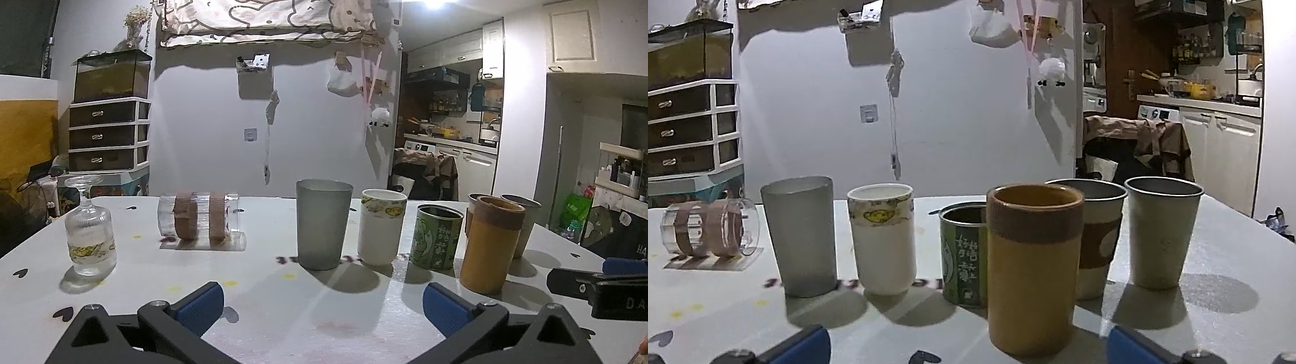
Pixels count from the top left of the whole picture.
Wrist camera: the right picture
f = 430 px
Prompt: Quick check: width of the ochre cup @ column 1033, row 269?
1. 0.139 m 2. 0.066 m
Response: 2.

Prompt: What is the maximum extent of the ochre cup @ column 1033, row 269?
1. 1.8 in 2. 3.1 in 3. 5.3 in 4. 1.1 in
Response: 3.

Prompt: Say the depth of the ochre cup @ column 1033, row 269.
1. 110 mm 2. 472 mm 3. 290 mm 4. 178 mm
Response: 3.

